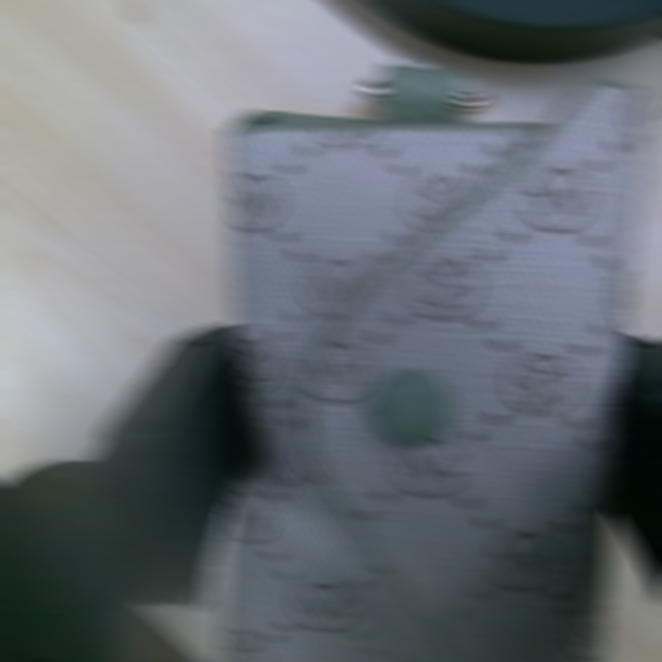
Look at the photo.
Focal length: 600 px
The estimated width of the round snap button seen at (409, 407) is 10mm.
